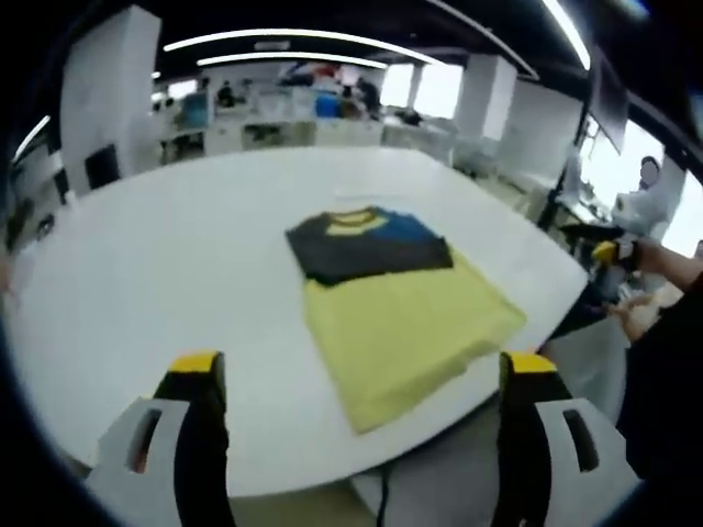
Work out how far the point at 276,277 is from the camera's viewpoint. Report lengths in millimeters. 375 millimeters
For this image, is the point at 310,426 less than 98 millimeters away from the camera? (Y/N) N
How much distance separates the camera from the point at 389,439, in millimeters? 204 millimeters
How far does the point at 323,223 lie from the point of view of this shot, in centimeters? 51.1 centimeters
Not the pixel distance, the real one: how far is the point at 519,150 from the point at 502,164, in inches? 21.7 inches
